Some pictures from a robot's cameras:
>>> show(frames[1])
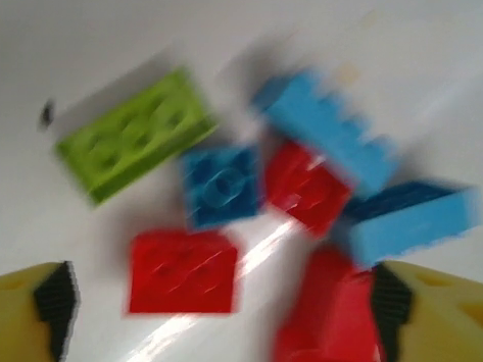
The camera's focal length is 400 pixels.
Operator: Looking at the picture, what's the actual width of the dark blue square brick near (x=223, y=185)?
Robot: 3.3 cm
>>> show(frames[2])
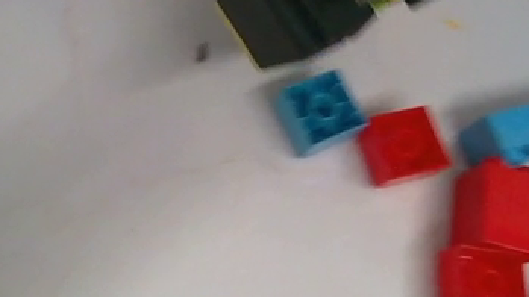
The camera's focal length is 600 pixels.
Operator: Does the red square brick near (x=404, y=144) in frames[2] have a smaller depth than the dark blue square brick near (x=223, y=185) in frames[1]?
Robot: No
